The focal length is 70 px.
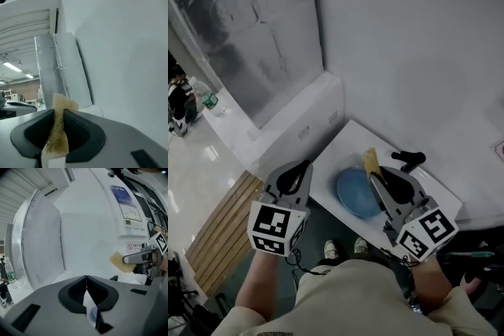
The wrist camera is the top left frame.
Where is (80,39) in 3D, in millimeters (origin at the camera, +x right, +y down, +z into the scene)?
(-10, -373, 537)

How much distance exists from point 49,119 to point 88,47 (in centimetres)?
51.5

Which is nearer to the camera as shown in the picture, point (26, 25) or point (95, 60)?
point (95, 60)

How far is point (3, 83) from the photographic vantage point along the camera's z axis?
2902mm

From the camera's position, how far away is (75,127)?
8.4 cm

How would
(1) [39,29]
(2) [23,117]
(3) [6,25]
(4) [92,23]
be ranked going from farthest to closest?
(1) [39,29] > (3) [6,25] > (4) [92,23] > (2) [23,117]

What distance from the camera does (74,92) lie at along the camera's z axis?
0.529 metres

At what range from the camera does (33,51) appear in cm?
179.2

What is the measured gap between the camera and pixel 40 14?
779mm

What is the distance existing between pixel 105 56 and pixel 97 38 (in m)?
0.121

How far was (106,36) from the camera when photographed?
330 millimetres

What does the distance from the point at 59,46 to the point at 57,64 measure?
0.160 m

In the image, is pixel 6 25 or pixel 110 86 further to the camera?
pixel 6 25

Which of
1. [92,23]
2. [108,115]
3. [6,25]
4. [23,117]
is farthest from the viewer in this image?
[6,25]

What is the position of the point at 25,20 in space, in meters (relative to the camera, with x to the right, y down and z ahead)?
(-1.031, -1.231, 0.715)

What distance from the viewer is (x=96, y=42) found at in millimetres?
401

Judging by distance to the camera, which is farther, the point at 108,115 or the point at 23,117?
the point at 108,115

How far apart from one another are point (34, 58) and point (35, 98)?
3.305 metres

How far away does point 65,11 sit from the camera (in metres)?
0.576

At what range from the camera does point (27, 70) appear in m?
3.039

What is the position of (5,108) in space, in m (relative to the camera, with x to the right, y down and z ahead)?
(-0.189, 0.075, 0.107)

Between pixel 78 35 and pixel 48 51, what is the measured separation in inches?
11.83

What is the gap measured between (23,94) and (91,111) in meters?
5.583
